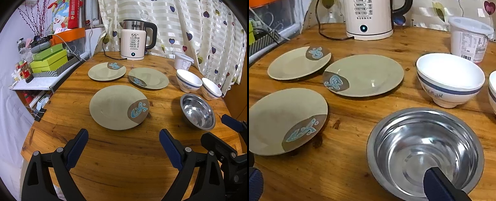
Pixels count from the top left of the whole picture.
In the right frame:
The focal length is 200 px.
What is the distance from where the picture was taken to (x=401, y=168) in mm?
219

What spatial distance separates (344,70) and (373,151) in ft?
0.73

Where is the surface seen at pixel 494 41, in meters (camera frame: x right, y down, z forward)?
(0.437, -0.209, 0.577)

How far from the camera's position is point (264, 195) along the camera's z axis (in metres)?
0.19

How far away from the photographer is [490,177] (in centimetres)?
20.1

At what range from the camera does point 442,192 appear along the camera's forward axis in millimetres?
88

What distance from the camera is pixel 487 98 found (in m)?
0.32

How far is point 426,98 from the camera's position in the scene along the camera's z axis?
1.068ft

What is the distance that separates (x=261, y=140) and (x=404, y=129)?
20.1cm

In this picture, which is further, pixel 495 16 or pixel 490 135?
pixel 495 16

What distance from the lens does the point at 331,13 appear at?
0.73m

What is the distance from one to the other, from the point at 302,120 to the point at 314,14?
20.95 inches

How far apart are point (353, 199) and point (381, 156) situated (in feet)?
0.18

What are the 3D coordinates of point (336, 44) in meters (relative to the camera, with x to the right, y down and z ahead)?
(-0.096, -0.156, 0.527)

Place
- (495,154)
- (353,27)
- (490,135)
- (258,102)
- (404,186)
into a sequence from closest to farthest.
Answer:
(404,186)
(495,154)
(490,135)
(258,102)
(353,27)

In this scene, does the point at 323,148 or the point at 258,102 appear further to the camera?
the point at 258,102

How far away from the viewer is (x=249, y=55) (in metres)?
0.53
